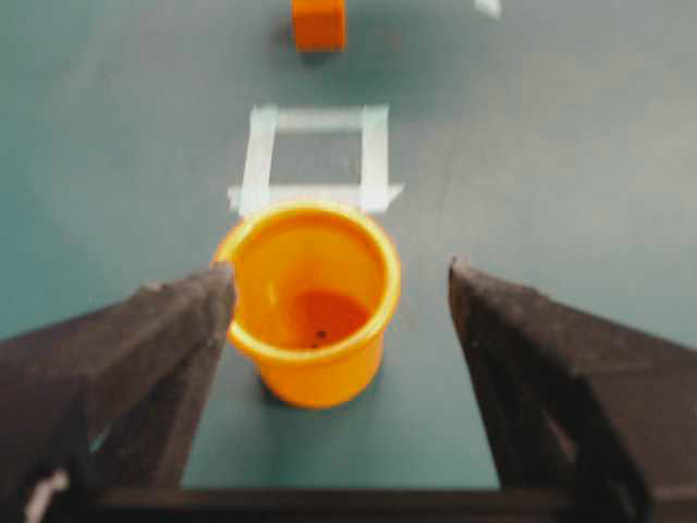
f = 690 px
the spot at (232, 99) vs the spot at (477, 299) nearer: the spot at (477, 299)
camera-to-spot at (491, 58) distance: 37.4 centimeters
point-to-point distance the spot at (491, 58)–the spot at (496, 416): 28.3 centimeters
3D distance between the spot at (378, 452) and the spot at (232, 99): 20.6 centimeters
